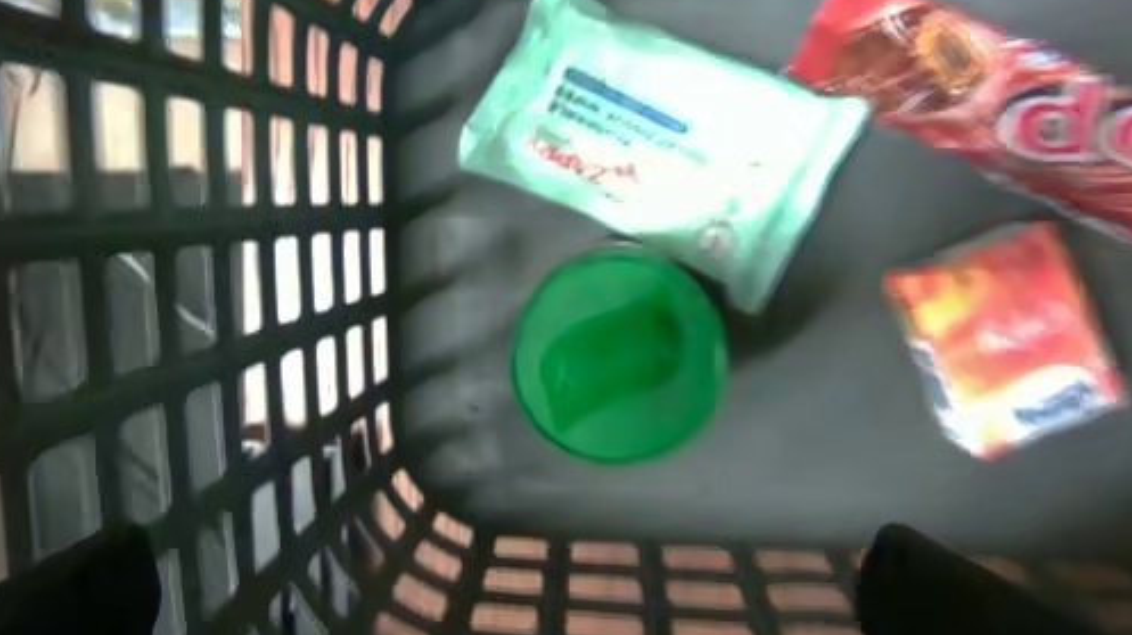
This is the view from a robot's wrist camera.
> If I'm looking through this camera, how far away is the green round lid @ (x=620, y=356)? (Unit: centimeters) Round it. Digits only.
22
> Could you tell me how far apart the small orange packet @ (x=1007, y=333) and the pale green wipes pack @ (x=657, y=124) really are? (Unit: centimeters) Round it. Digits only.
14
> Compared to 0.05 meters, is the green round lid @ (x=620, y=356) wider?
Yes.
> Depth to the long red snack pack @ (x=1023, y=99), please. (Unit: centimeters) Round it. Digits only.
26
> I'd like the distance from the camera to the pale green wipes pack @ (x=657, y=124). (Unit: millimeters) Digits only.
266
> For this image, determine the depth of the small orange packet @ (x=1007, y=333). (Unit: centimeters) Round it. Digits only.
26
